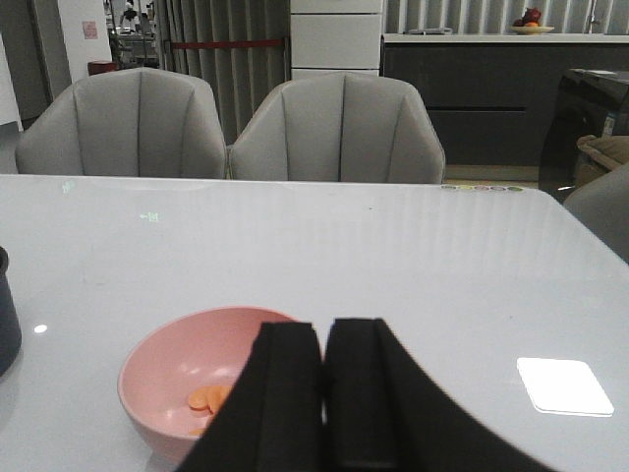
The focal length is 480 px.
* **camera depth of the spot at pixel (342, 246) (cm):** 66.2
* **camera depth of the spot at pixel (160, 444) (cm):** 30.1
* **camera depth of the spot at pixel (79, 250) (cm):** 65.9
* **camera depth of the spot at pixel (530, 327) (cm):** 48.1
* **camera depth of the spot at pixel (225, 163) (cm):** 114.5
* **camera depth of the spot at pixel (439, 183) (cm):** 114.0
